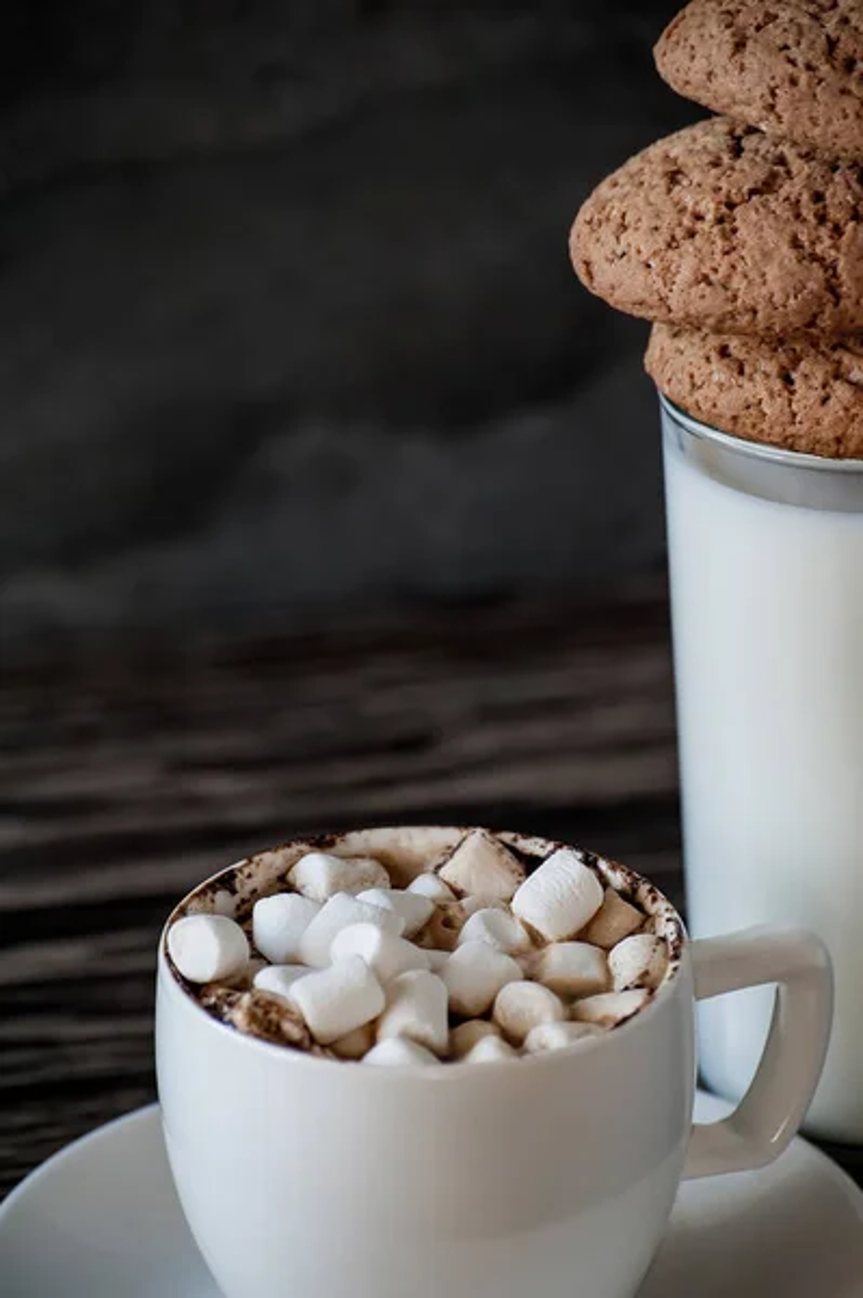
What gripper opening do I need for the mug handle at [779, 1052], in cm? 2.4 centimetres
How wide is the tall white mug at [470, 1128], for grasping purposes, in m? 0.102 metres
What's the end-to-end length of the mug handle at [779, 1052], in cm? 4.2 centimetres
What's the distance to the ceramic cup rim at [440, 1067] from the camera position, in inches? 18.6 inches
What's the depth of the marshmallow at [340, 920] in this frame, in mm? 499 millimetres
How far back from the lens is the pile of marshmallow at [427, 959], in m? 0.496 metres
